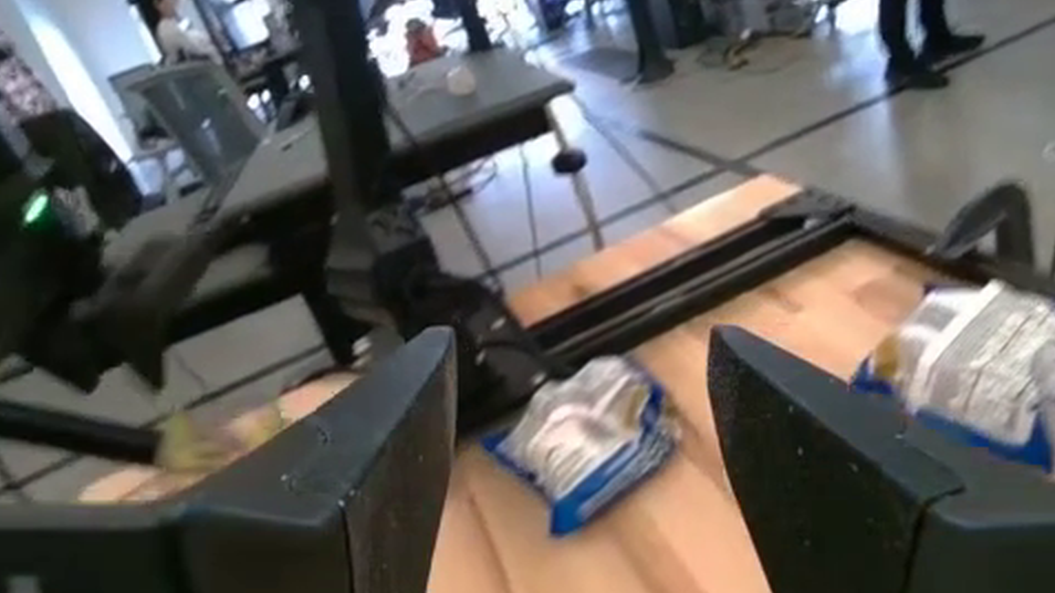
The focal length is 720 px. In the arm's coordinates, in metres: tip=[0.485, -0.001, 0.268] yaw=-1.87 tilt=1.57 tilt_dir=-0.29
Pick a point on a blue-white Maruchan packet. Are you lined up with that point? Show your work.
Blue-white Maruchan packet: pixel (589, 443)
Where the gripper would land if lowered vertically: below the picture
Error right in the picture ≈ -0.045 m
Error up in the picture ≈ 0.282 m
Picture right, in the arm's axes = (cos(yaw), sin(yaw)) = (cos(-1.87), sin(-1.87)) = (-0.295, -0.956)
Picture up, in the arm's axes = (-sin(yaw), cos(yaw)) = (0.956, -0.295)
Move = error right * picture right + error up * picture up = -0.045 * (-0.295, -0.956) + 0.282 * (0.956, -0.295) = (0.283, -0.040) m
New position = tip + move = (0.485, -0.001) + (0.283, -0.040) = (0.768, -0.041) m
Distance to move = sqrt(0.283^2 + (-0.040)^2) = 0.286 m
Lined up (within 0.02 m)? 0.286 >= 0.02, so no
